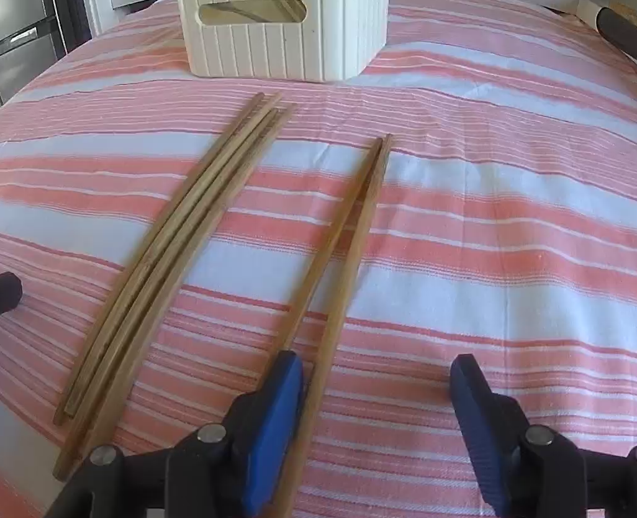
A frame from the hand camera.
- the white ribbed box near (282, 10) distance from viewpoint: 0.229m
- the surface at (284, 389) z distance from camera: 0.100m
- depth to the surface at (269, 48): 0.256m
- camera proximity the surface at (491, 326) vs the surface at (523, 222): the surface at (491, 326)
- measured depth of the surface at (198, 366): 0.129m
